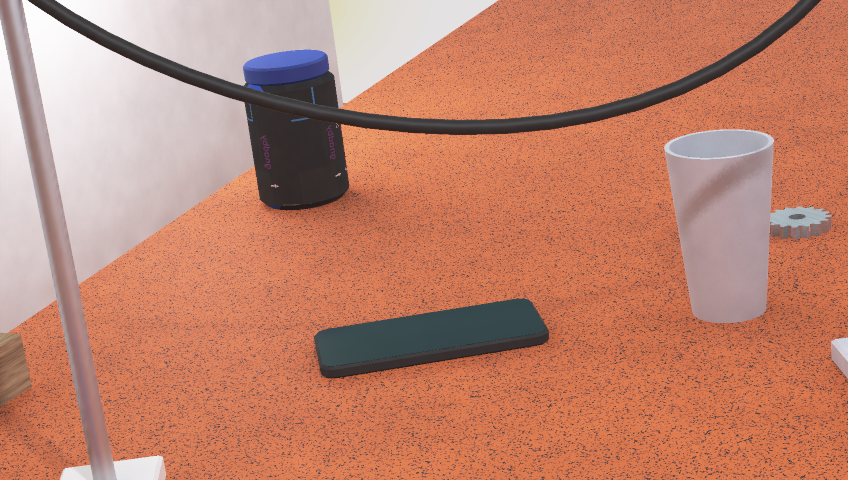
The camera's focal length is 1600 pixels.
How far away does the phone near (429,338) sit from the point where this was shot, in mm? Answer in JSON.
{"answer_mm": 1023}
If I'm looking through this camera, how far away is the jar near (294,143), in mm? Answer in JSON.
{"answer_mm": 1339}
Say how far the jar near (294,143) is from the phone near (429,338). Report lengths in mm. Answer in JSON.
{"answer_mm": 365}
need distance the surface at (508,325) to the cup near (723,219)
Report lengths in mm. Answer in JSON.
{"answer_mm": 153}
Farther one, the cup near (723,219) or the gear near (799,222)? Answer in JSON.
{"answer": "gear"}
